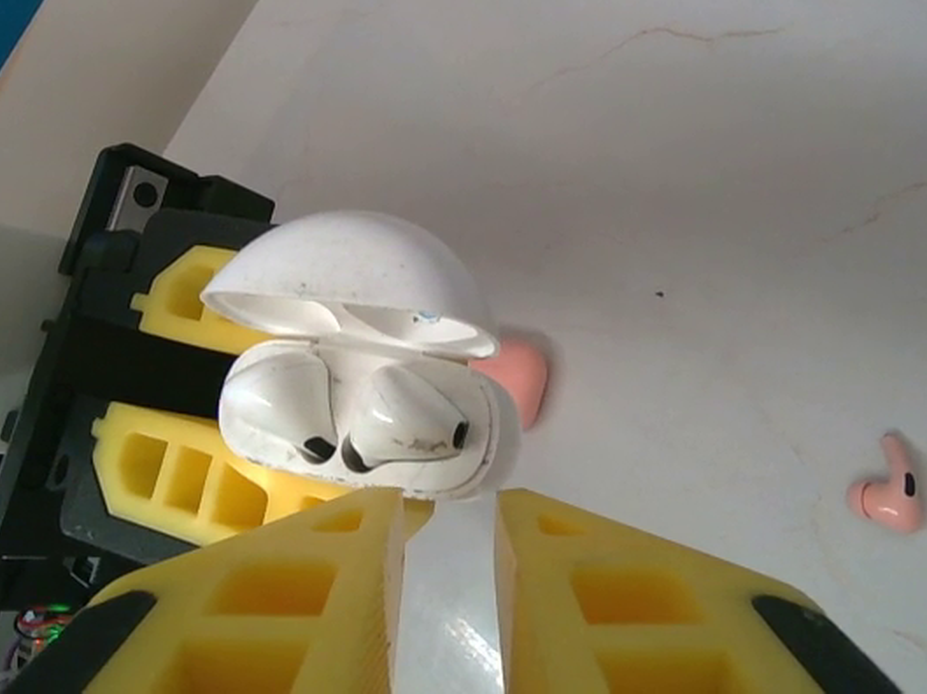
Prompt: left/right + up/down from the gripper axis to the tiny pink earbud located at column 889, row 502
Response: 14.7 centimetres to the right and 9.6 centimetres down

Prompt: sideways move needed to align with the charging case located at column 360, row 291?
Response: 1.2 centimetres to the left

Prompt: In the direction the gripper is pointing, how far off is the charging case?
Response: ~1.2 centimetres

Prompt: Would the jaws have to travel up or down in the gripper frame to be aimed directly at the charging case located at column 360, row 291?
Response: up

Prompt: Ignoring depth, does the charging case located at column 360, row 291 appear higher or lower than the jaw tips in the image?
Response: higher

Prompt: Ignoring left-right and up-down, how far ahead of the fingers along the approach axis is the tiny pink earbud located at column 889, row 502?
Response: ~10.1 centimetres

